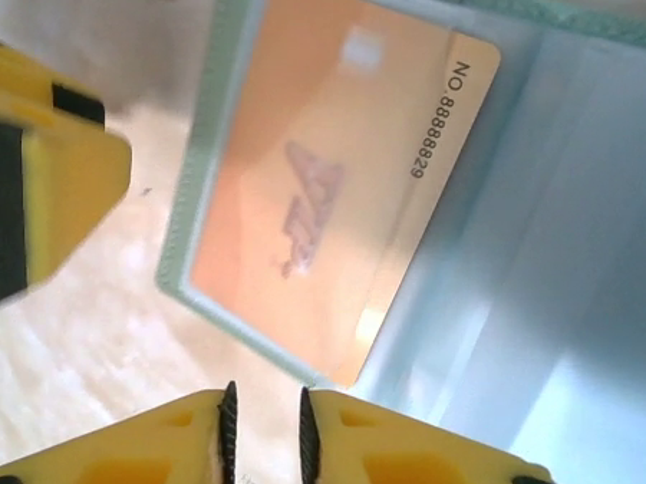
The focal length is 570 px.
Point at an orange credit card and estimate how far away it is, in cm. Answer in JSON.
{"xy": [361, 98], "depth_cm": 13.2}
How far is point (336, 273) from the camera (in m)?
0.144
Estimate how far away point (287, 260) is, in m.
0.151
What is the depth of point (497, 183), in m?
0.119
